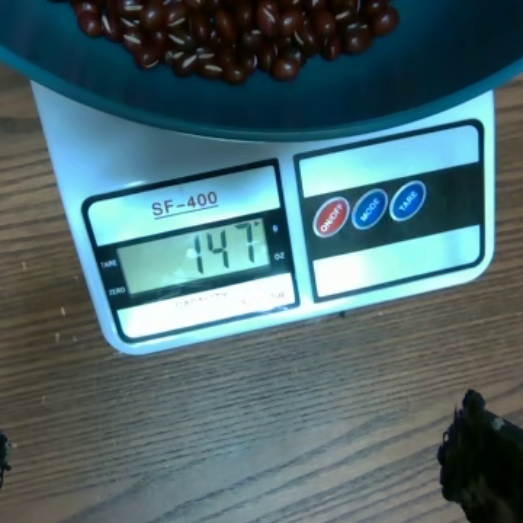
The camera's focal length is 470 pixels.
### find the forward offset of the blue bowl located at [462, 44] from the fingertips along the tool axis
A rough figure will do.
About 5 cm.

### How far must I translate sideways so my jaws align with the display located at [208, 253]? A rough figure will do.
1 cm to the left, more or less.

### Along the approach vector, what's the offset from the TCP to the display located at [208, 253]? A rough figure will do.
Still 8 cm.

